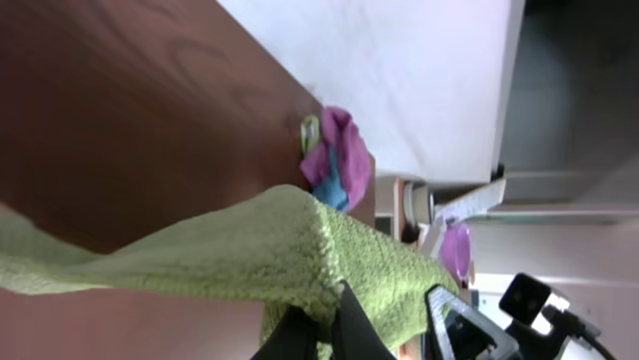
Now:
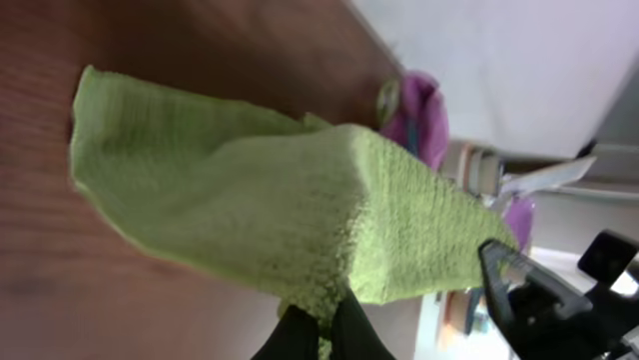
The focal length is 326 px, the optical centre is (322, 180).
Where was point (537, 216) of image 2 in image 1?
[473, 242]
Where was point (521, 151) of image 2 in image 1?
[445, 179]
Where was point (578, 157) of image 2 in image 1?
[492, 180]
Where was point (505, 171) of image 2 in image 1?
[435, 200]
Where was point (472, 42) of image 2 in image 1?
[376, 81]
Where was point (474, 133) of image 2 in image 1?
[402, 167]
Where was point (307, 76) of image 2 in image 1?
[228, 108]
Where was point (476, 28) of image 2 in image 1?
[376, 69]
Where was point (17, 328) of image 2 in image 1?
out of view
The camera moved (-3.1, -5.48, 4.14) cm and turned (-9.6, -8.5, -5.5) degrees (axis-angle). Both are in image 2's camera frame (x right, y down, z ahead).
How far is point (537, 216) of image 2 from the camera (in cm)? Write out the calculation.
In image 1: (473, 242)
Lens distortion: small
Without the rotation = (473, 242) rotated by (9.6, 8.5, 5.5) degrees = (528, 207)
Shift in x = 528 - 537 = -9 px, too small to triangulate
Depth by eye ~ 249.0 cm
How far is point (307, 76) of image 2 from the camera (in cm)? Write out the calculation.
In image 1: (228, 108)
Lens distortion: small
Without the rotation = (228, 108) rotated by (9.6, 8.5, 5.5) degrees = (285, 44)
Shift in y = 44 - 76 = -32 px
Pixels from centre = 44 - 180 = -136 px
Depth = (focal length * move down - pixels from centre * move ahead) / shift = (326 * (-5.48) - (-136) * 4.14) / (-32) = (-1786.48 - (-563.04)) / (-32) = -1223.44 / (-32) = 38.2 cm
